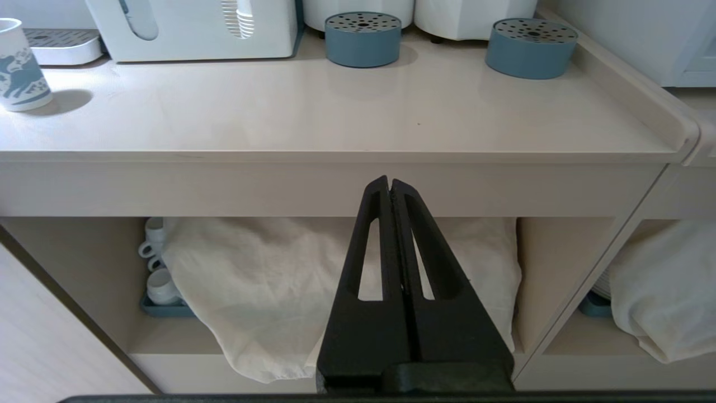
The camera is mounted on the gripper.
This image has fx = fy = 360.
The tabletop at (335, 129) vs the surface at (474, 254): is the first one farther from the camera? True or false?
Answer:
False.
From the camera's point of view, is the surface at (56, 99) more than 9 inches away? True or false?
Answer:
True.
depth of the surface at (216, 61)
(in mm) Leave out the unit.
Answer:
569
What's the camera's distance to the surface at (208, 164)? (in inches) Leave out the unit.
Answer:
15.6
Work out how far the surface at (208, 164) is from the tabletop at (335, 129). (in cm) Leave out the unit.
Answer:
14.5
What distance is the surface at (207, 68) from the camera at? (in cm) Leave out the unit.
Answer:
55.0
